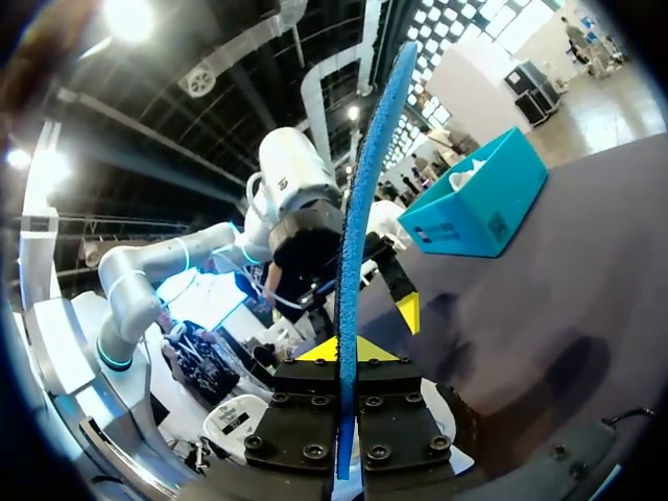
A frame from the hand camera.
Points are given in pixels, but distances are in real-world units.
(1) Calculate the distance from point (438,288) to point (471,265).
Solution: About 0.084 m
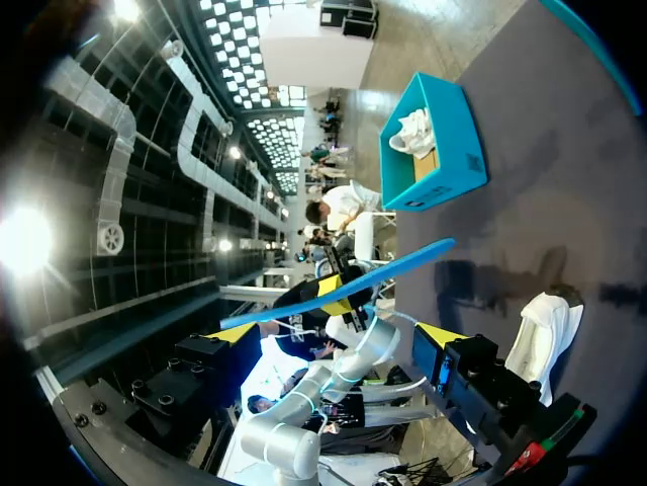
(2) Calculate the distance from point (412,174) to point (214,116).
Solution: About 6.851 m
